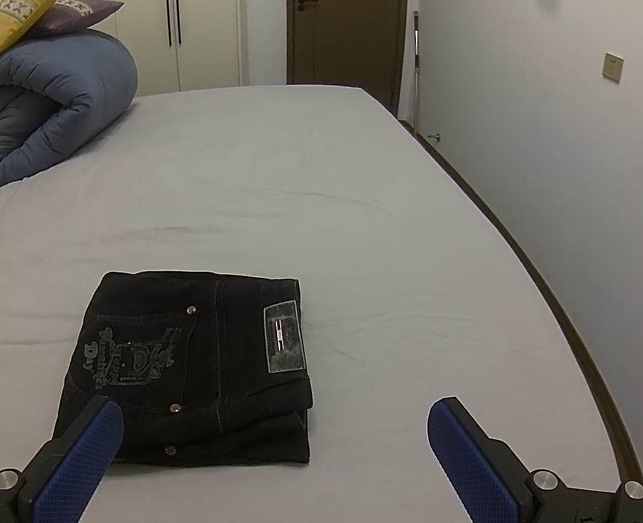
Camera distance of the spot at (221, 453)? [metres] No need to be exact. 0.26 metres
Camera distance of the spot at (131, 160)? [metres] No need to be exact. 0.80 metres
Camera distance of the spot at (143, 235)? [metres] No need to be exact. 0.53 metres
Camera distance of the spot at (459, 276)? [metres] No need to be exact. 0.47 metres
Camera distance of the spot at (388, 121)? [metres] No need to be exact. 1.10 metres
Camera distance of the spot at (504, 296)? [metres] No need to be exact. 0.44 metres
